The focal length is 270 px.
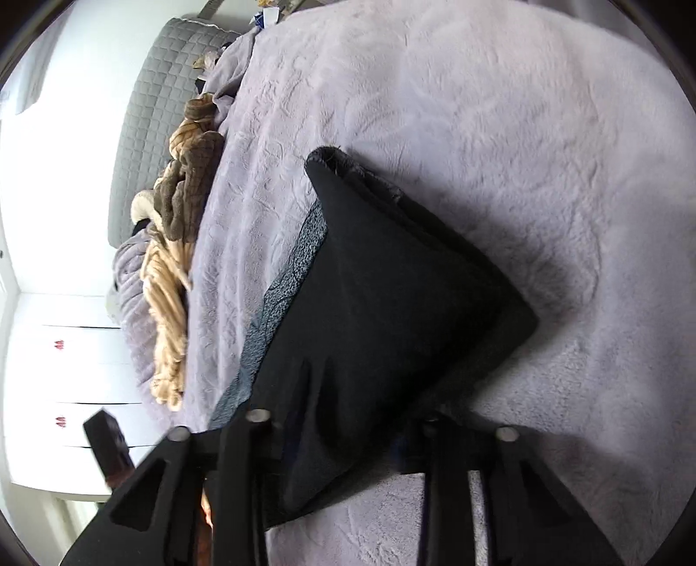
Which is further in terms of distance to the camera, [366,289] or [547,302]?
[366,289]

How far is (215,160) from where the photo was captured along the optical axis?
1.466 ft

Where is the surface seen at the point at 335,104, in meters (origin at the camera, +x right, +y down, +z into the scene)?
(-0.005, -0.130, 0.152)

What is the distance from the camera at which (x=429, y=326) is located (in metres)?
0.083

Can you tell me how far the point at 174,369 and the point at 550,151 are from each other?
79.9cm

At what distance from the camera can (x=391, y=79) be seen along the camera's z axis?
114 mm

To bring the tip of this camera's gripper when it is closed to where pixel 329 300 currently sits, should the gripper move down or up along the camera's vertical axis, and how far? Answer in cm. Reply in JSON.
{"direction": "up", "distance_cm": 3.3}

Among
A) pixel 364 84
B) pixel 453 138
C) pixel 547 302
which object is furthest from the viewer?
pixel 364 84

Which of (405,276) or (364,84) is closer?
(405,276)

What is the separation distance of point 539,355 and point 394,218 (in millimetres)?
72

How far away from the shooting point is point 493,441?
66 mm

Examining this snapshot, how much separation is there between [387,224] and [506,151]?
56mm

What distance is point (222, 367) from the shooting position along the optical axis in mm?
291

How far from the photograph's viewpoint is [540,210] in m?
0.069

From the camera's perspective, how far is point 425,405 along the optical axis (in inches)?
3.75

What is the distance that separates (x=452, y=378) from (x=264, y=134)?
0.270 metres

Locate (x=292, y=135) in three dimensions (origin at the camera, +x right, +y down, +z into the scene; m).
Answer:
(-0.042, -0.131, 0.193)

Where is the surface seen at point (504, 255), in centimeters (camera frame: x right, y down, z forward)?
(5.6, -1.3, 8.0)

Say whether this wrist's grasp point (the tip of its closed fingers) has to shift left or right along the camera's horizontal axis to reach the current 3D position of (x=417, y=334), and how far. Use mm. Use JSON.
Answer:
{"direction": "right", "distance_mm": 23}

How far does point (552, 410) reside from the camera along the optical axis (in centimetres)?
6.2

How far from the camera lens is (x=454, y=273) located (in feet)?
0.255

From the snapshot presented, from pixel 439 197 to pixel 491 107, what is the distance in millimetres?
47

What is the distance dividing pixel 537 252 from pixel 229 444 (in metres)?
0.114

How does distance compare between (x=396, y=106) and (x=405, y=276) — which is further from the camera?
(x=396, y=106)

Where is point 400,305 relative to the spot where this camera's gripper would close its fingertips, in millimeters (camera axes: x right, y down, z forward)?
(18, -33, -42)

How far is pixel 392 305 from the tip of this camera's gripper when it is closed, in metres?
0.054

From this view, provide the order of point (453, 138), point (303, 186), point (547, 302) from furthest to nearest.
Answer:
1. point (303, 186)
2. point (453, 138)
3. point (547, 302)
